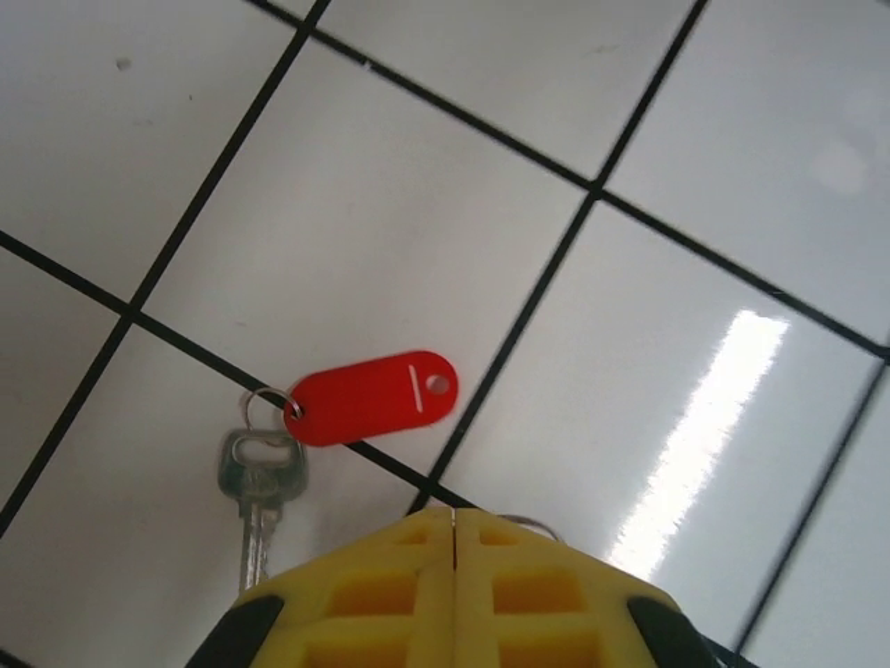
Numbering them 1 and 2 from the left in this photo, which gets number 1, the red tag near [406, 390] or the silver key near [260, 486]?
Answer: The silver key
If the image is split into two equal columns numbered 0 and 1 from the right, which holds the silver key near [260, 486], column 1 or column 0?
Answer: Column 1
